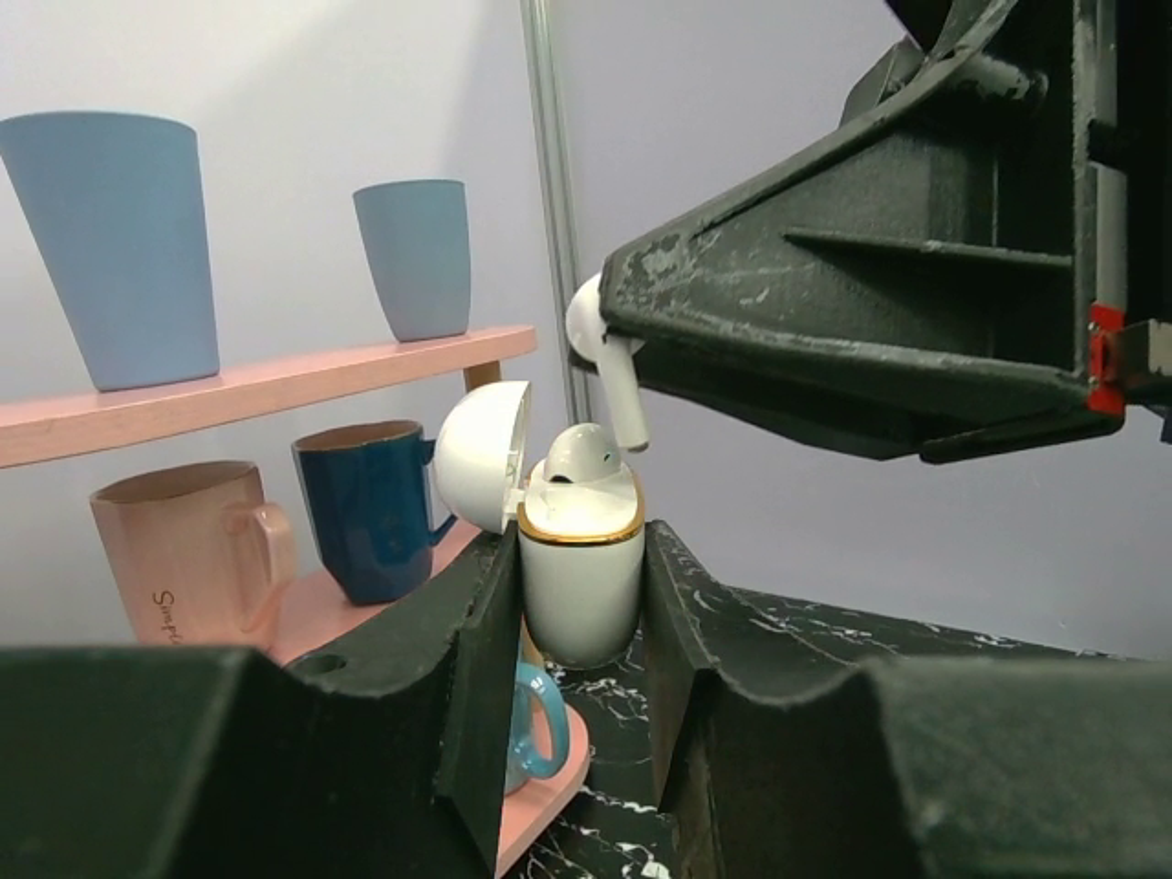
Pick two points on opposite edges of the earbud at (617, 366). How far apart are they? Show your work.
Physical size: about 2.7 cm
Edge pixels: (580, 288), (648, 431)
Apparent size = sqrt((648 - 580)^2 + (431 - 288)^2) = 158 px
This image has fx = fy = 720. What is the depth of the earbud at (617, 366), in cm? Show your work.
Depth = focal length * physical size / apparent size = 720 * 2.7 / 158 = 12.3 cm
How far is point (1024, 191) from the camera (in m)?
0.128
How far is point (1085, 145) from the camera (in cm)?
12.0
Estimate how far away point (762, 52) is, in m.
0.791
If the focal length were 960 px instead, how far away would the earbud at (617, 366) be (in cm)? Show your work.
Depth = focal length * physical size / apparent size = 960 * 2.7 / 158 = 16.4 cm
